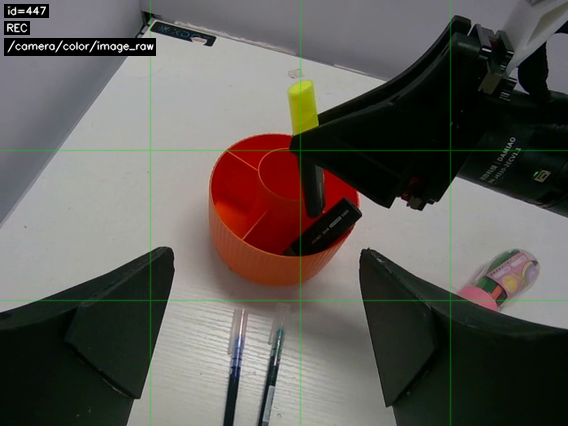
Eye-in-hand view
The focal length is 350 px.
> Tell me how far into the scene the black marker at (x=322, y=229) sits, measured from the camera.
12.7 inches
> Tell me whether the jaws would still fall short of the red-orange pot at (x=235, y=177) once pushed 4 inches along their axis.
yes
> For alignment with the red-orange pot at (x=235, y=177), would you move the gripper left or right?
left
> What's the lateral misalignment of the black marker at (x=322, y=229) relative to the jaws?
right by 1.8 inches
